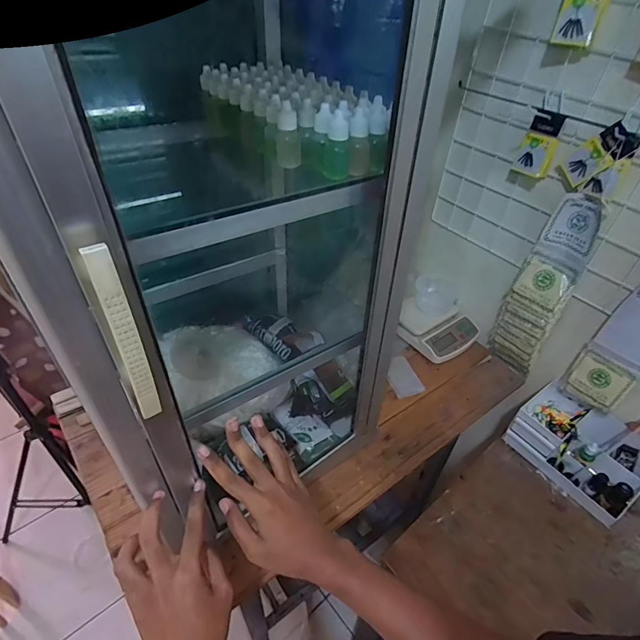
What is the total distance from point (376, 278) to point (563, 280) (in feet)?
1.456

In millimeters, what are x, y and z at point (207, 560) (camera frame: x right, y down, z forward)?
(-109, 235, 392)

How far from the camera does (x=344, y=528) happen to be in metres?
1.002

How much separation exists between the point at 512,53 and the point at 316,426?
2.202 feet

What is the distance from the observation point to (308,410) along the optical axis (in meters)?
0.645

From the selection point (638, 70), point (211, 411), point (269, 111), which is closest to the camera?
point (269, 111)

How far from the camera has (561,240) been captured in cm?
69.0

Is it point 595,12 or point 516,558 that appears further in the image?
point 516,558

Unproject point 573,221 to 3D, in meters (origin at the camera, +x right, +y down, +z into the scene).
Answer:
(0.425, -0.163, 0.665)

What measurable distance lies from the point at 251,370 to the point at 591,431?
683 mm

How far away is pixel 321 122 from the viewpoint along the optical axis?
37.2 cm

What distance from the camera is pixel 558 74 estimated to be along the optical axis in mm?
605

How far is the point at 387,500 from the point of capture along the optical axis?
114.9cm

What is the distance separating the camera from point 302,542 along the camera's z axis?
39.1 centimetres

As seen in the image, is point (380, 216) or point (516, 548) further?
point (516, 548)

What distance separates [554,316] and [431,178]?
367mm

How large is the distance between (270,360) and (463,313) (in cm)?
49.8

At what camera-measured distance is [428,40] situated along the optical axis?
31.7 cm

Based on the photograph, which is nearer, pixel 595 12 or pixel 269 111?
pixel 269 111

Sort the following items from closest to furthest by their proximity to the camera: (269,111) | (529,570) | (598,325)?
1. (269,111)
2. (529,570)
3. (598,325)

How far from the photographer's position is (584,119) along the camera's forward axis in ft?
1.958

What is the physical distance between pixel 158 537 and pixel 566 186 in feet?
2.445

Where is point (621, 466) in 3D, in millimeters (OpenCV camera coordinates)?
(558, 273, 715)
